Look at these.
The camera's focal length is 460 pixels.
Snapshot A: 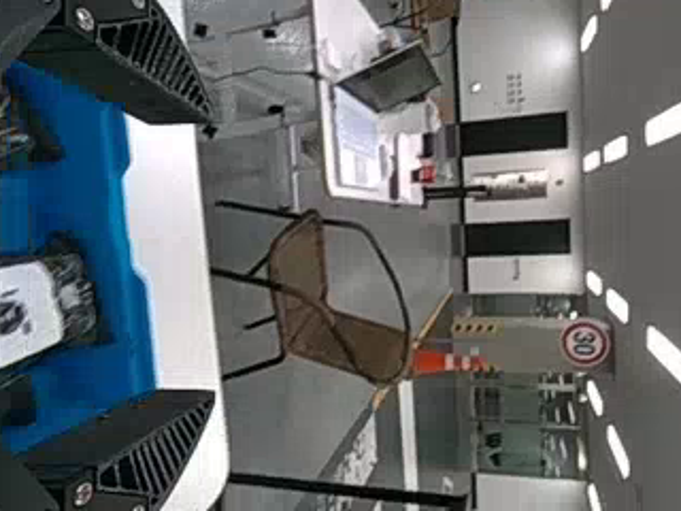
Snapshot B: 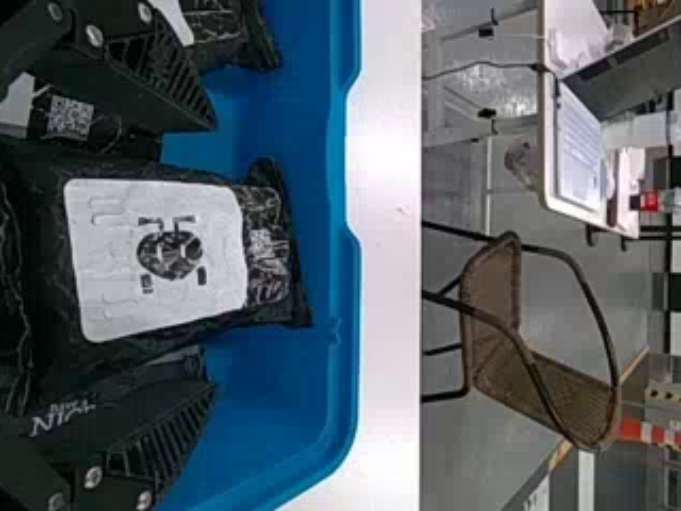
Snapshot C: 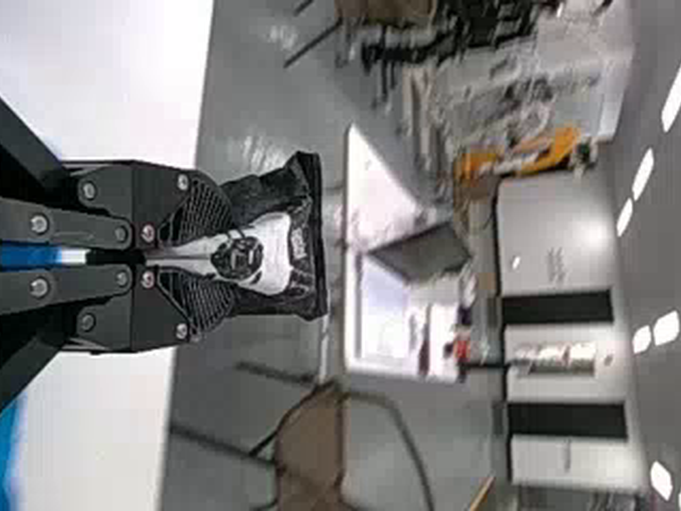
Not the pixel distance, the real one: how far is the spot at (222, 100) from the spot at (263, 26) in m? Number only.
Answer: 0.55
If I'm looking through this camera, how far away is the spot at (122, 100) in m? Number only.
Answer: 0.45
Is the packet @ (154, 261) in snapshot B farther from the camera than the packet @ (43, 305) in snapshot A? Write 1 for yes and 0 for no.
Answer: 0
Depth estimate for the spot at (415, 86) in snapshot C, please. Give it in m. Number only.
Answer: 4.51
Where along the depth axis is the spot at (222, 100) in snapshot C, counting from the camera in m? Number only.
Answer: 1.89
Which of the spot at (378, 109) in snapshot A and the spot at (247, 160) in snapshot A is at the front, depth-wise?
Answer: spot at (378, 109) in snapshot A
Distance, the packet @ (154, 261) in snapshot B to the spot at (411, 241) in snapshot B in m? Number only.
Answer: 0.28
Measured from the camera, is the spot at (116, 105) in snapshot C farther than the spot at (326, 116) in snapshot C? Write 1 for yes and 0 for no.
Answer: 0
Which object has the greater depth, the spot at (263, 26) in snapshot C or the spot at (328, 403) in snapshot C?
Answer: spot at (263, 26) in snapshot C
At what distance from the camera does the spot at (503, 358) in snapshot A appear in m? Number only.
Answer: 5.54
